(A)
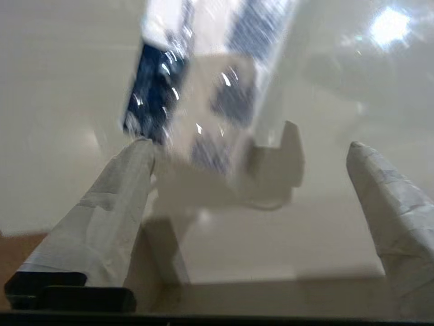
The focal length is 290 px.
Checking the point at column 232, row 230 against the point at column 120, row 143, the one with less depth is the point at column 120, row 143.
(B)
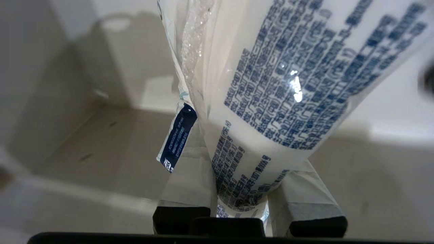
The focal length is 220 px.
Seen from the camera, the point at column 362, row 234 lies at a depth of 0.215m.
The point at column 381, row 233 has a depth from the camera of 0.214m.
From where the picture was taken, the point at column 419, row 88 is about 0.220m away.
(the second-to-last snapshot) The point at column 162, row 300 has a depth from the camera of 0.544m.
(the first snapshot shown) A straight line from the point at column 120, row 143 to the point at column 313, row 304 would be 0.403m long.
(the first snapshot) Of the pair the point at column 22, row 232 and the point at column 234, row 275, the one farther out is the point at column 234, row 275.
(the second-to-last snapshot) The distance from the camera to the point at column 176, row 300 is 0.542m.
